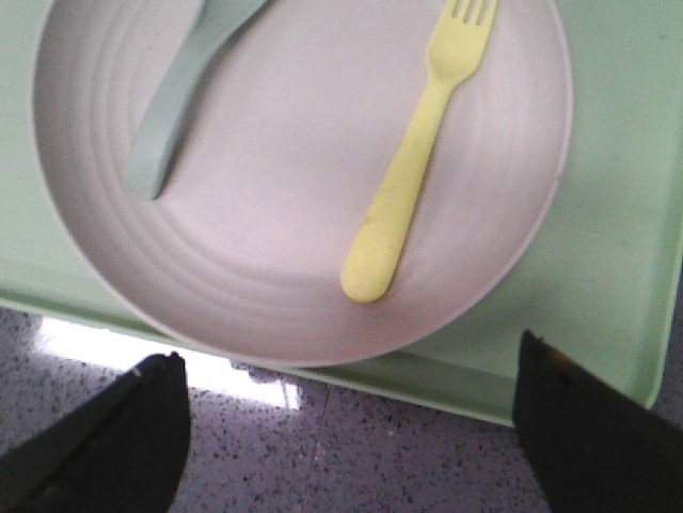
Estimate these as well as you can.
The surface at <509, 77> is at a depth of 0.241 m.
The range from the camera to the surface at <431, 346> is 0.240 m.
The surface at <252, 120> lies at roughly 0.243 m from the camera.
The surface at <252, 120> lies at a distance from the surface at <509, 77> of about 0.119 m.
